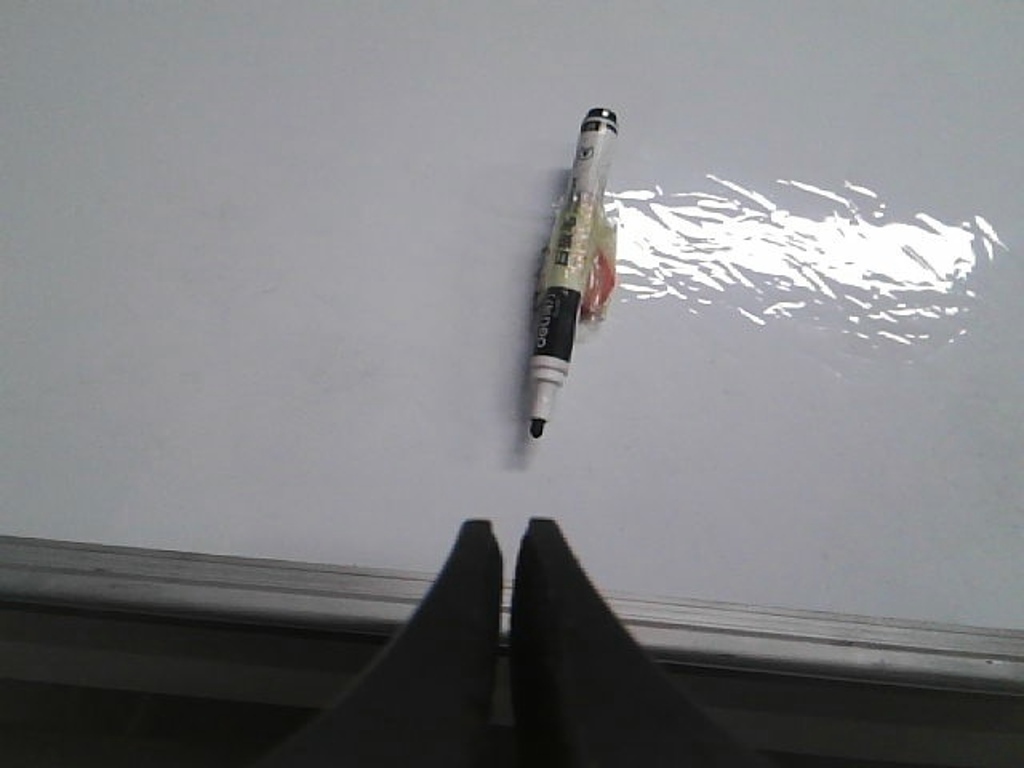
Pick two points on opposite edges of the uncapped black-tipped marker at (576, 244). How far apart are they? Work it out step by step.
Real size ≈ 12.6 cm
Edges: (530, 411), (613, 112)
Size in pixels = sqrt((613 - 530)^2 + (411 - 112)^2) = 310 px
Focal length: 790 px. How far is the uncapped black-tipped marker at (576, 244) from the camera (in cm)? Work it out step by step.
Distance = focal length * real size / size in pixels = 790 * 12.6 / 310 = 32.1 cm
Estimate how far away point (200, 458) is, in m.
0.293
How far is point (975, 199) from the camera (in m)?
0.352
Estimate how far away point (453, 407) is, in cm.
30.5
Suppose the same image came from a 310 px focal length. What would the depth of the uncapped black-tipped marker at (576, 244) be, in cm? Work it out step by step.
Distance = focal length * real size / size in pixels = 310 * 12.6 / 310 = 12.6 cm
